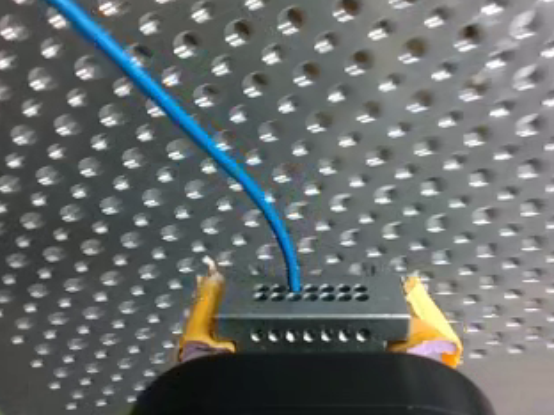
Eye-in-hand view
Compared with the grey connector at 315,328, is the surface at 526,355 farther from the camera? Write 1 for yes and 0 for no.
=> 1
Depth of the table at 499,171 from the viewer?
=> About 0.222 m.
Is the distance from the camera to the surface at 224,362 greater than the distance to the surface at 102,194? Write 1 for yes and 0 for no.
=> 0
